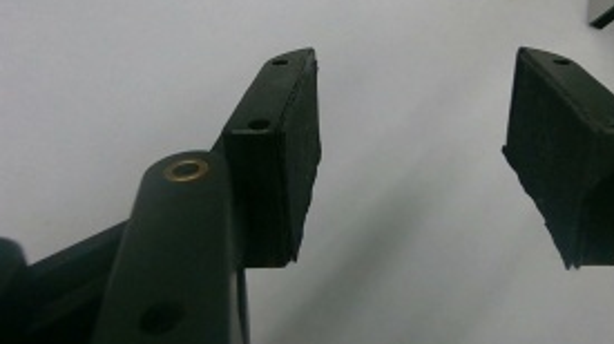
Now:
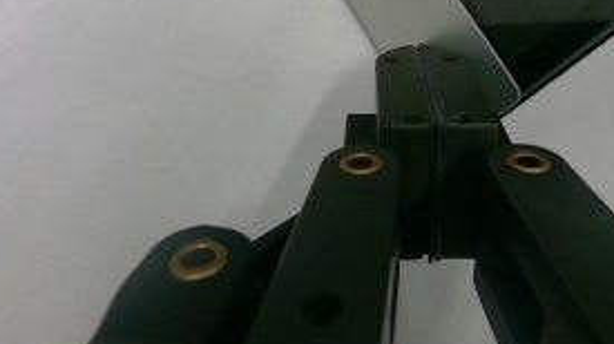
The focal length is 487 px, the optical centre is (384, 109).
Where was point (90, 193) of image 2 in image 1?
[573, 15]
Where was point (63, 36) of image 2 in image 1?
out of view
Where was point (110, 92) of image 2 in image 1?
out of view
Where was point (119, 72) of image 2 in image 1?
out of view
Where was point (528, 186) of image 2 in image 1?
on the gripper
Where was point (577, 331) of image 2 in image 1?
on the gripper
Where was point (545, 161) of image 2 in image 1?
on the gripper
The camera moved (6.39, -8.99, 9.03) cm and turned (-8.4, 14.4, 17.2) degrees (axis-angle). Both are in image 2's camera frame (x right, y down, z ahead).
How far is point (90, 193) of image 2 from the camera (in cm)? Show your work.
In image 1: (573, 15)
Lens distortion: small
Corrected for the turn = (573, 15) rotated by (8.4, -14.4, -17.2) degrees = (403, -88)
Disparity in x = 403 - 90 = 313 px
Pixels from centre = 403 - 384 = 19 px
Depth = (focal length × move right - pixels from centre × move ahead) / disparity = (487 × 6.39 - 19 × 9.03) / 313 = (3111.93 - 171.57) / 313 = 2940.36 / 313 = 9.4 cm
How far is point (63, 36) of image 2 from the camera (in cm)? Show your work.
In image 1: out of view, so can't triangulate
Estimated depth ≈ 10.2 cm
